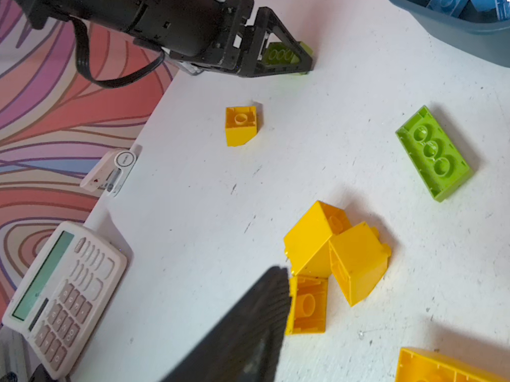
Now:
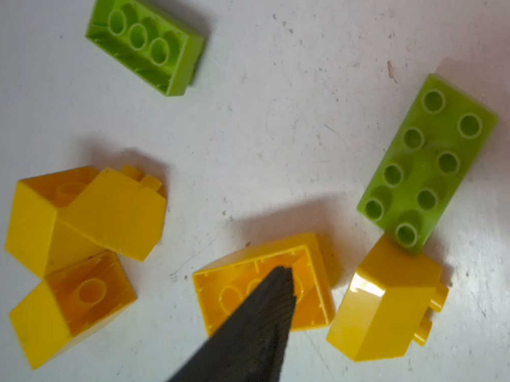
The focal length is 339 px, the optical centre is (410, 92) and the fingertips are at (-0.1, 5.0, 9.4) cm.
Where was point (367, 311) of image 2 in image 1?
out of view
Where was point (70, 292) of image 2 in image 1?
[301, 296]
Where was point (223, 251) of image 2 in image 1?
[413, 342]
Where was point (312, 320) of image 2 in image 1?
out of view
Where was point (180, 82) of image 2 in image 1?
[445, 194]
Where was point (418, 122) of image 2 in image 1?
out of view
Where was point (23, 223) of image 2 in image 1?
[305, 229]
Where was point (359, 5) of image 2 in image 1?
out of view
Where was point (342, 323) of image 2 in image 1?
out of view
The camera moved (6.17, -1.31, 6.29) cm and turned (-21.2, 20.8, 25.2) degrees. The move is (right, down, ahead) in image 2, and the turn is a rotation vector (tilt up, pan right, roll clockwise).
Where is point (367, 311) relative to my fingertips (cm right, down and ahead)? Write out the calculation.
Match in image 1: out of view, so can't triangulate
Depth ≈ 12.0 cm
Right of the camera ≈ -1.5 cm
Down from the camera ≈ 7.3 cm
Offset = (right, down, depth) − fingertips = (-1.5, 7.3, 12.0) − (-0.1, 5.0, 9.4) = (-1.4, 2.3, 2.6) cm
Between the fingers? no
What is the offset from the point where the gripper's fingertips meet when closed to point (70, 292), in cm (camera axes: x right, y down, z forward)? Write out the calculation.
Match in image 1: (301, 296)
Lens distortion: small
Without the rotation = (301, 296) rotated by (21.2, -20.8, -25.2) degrees = (254, 220)
Parallax in x = 254 − 70 = 184 px
Pixels from centre = 254 − 410 = -156 px
Depth = (focal length × move right − pixels from centre × move ahead) / parallax = (339 × 6.17 − (-156) × 6.29) / 184 = (2091.63 − (-981.24)) / 184 = 3072.87 / 184 = 16.7 cm
Right of the camera ≈ -16.8 cm
Down from the camera ≈ 9.3 cm
Offset = (right, down, depth) − fingertips = (-16.8, 9.3, 16.7) − (-0.1, 5.0, 9.4) = (-16.7, 4.3, 7.3) cm
Between the fingers? no
